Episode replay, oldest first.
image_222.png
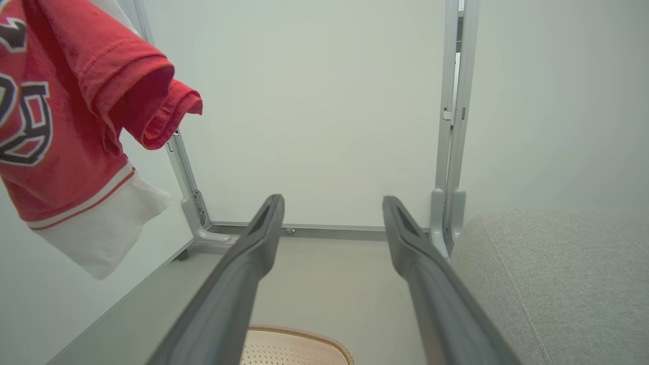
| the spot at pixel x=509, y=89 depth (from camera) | 68.1 centimetres |
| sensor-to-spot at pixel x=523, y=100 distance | 68.1 centimetres |
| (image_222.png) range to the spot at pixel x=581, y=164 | 69.8 centimetres |
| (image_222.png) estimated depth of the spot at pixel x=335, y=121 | 83.0 centimetres |
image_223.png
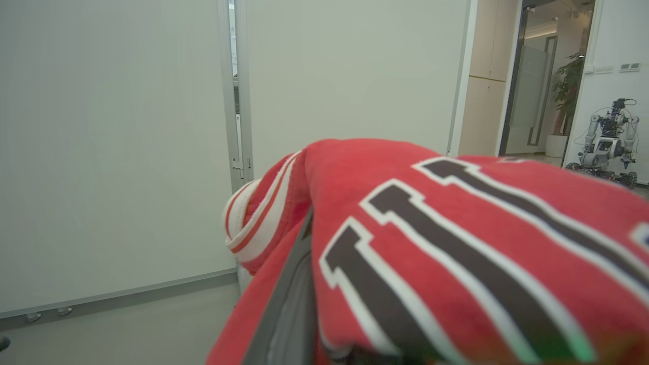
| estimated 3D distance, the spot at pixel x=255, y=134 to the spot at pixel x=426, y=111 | 78.7 centimetres |
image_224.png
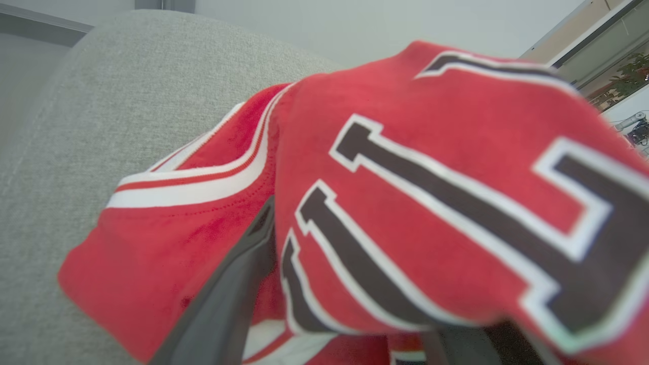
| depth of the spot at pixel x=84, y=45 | 19.0 centimetres |
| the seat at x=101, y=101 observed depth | 15.5 centimetres |
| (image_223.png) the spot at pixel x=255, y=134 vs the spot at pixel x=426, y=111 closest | the spot at pixel x=255, y=134 |
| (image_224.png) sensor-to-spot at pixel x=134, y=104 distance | 16.0 centimetres |
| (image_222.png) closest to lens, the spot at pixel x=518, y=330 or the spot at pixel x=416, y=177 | the spot at pixel x=518, y=330 |
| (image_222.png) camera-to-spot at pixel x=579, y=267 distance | 30.9 centimetres |
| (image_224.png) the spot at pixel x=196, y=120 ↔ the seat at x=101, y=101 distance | 6.0 centimetres |
